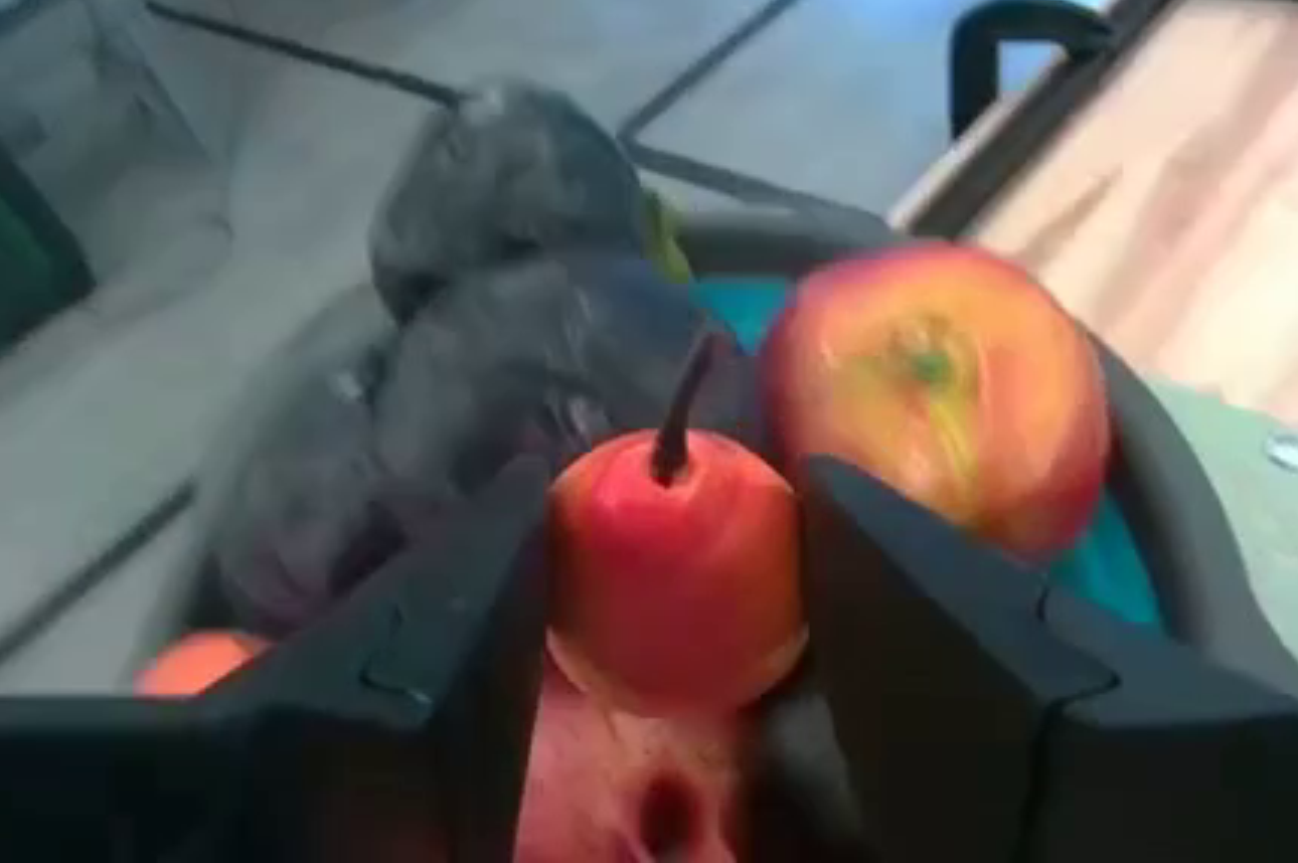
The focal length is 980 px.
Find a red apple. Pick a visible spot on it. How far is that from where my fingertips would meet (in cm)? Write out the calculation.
Where the fingertips would meet: pixel (688, 501), depth ≈ 11.0 cm
Red apple: pixel (940, 393), depth ≈ 13.6 cm
Ahead = object depth − fingertip depth = 13.6 − 11.0 = 2.6 cm
Right of the fingertips ≈ 3.7 cm
Down from the fingertips ≈ -1.0 cm
Straight-line distance = √(ahead² + right² + down²) = √(2.6² + 3.7² + (-1.0)²) = 4.6 cm
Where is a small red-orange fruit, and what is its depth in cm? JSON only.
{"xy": [665, 577], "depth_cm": 10.3}
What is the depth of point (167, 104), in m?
2.785
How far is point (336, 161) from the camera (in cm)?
268.7
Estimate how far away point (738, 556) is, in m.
0.103
